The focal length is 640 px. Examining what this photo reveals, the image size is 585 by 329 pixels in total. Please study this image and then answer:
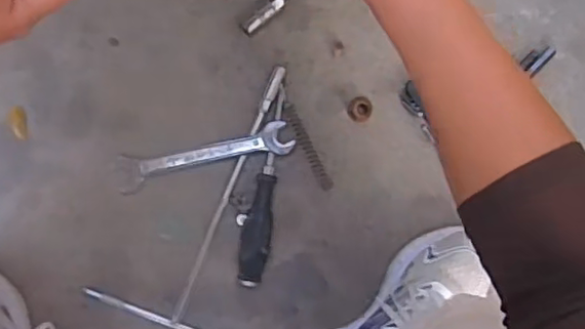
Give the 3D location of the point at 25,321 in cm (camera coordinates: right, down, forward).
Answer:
(-26.3, 15.4, 64.0)

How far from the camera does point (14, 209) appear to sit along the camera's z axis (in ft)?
2.148

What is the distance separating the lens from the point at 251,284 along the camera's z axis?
672mm

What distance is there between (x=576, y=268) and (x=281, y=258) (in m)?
0.393

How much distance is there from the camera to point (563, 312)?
1.088 feet

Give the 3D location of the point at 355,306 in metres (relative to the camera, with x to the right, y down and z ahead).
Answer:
(0.068, 0.154, 0.696)

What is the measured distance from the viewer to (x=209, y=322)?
679 millimetres

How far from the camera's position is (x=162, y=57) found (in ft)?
2.171

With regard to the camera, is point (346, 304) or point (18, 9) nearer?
point (18, 9)

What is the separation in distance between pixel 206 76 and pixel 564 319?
44.1 cm

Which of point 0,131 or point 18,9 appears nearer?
point 18,9

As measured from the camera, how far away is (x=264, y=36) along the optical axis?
0.669 m

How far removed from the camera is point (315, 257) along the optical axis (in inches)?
27.30

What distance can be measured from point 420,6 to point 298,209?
348 millimetres

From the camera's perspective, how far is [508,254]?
36.9 centimetres

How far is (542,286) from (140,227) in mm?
437

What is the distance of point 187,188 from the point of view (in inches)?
26.38

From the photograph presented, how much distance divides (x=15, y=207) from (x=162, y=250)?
15.1 centimetres

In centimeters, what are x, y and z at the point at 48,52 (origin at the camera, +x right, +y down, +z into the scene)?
(-24.5, -11.3, 65.6)

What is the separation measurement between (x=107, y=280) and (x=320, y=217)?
23.1 centimetres

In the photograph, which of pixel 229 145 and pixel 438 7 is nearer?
pixel 438 7
